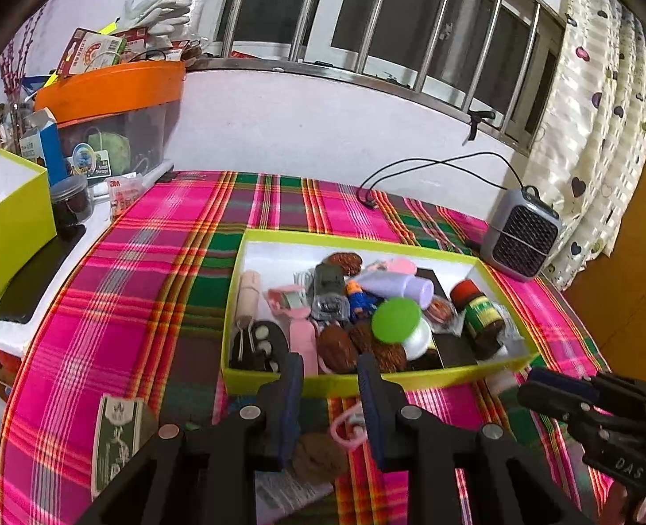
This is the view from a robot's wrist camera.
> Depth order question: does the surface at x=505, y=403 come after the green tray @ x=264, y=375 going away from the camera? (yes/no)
Yes.
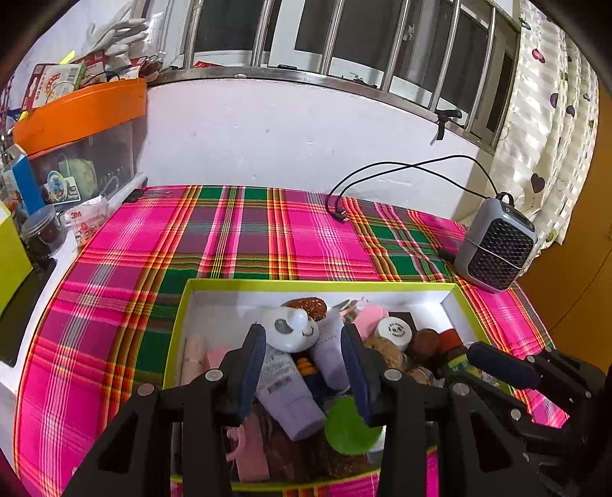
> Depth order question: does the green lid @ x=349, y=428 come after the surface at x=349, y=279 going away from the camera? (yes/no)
No.
